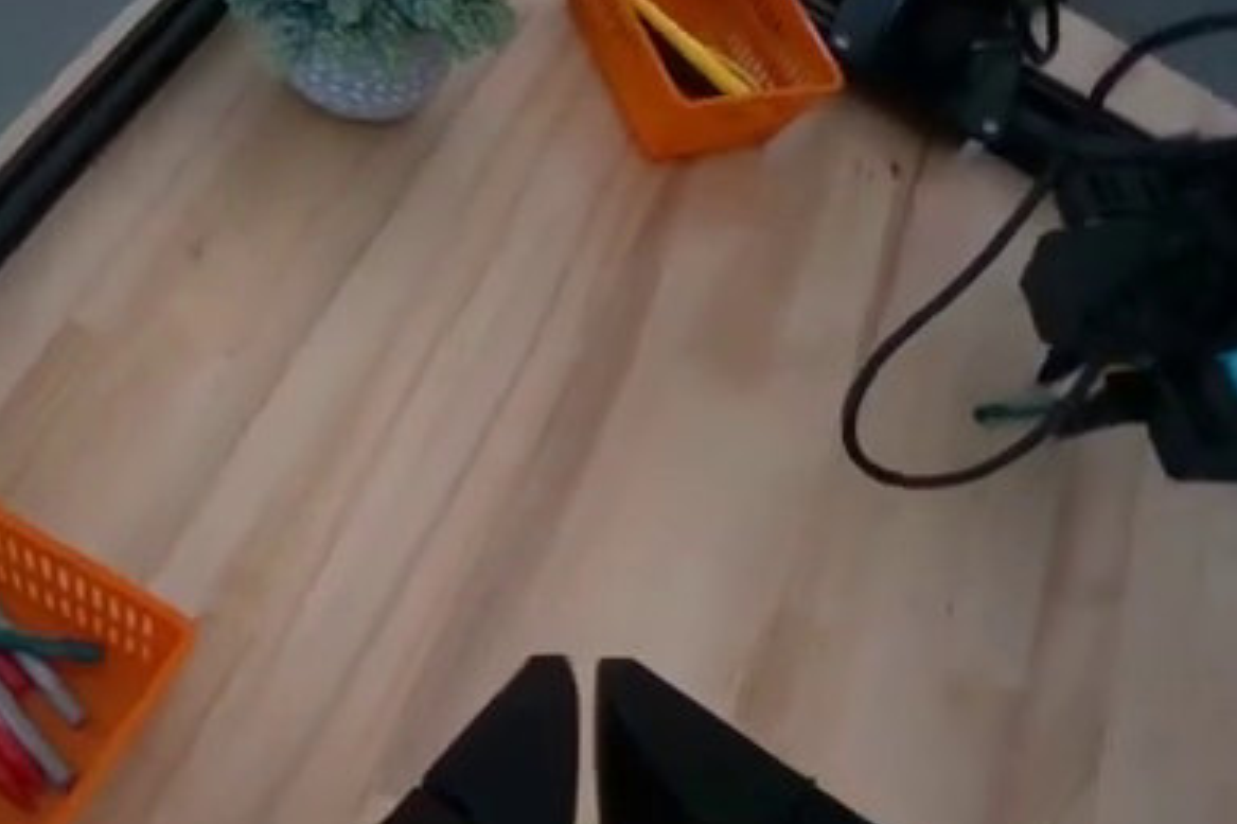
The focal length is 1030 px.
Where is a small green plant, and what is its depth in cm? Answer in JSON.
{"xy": [348, 7], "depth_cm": 45.2}
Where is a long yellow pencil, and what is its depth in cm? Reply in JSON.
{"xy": [707, 62], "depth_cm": 59.6}
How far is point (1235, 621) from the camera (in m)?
0.572
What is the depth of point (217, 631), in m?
0.420
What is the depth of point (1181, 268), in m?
0.462
